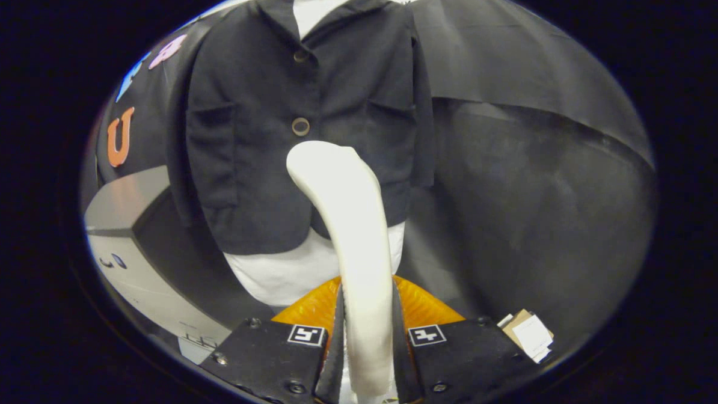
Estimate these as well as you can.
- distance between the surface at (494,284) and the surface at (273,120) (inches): 22.0
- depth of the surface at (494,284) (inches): 13.7
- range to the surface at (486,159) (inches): 14.0
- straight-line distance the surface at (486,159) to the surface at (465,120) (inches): 4.8
